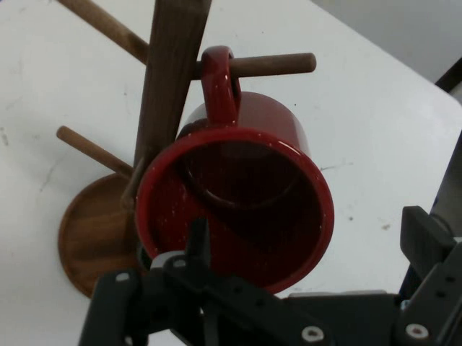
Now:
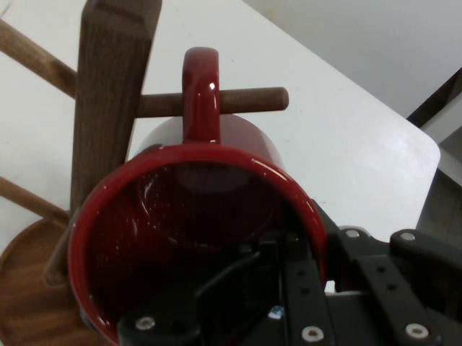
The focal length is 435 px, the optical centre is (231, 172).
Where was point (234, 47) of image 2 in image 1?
[264, 19]
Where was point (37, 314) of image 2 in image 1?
[100, 256]
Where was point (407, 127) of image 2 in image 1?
[435, 92]
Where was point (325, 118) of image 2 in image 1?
[353, 86]
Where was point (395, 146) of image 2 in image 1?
[421, 112]
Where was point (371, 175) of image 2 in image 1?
[397, 139]
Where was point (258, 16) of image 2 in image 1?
out of view
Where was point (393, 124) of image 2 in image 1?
[419, 90]
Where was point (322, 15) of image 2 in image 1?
out of view
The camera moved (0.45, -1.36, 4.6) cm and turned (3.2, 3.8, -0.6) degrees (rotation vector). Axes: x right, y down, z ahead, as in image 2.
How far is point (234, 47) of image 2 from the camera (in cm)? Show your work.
In image 1: (264, 19)
Lens distortion: small
Corrected for the turn = (264, 19) rotated by (-3.2, -3.8, 0.6) degrees = (236, 46)
Shift in x = 236 - 234 = 2 px, too small to triangulate
Estimated depth: about 62.8 cm
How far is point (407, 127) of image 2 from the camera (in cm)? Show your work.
In image 1: (435, 92)
Lens distortion: small
Corrected for the turn = (435, 92) rotated by (-3.2, -3.8, 0.6) degrees = (400, 121)
Shift in x = 400 - 407 = -7 px, too small to triangulate
Estimated depth: about 67.4 cm
